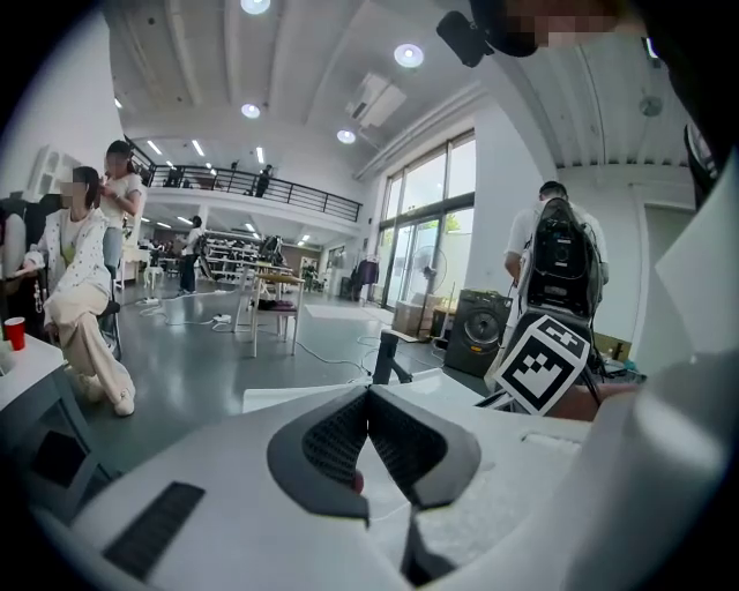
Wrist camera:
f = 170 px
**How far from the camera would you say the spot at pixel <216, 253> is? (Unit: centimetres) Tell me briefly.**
About 397 cm from the camera.

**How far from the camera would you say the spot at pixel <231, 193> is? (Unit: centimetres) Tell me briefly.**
About 364 cm from the camera.

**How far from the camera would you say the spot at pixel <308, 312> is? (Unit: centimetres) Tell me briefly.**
About 297 cm from the camera.

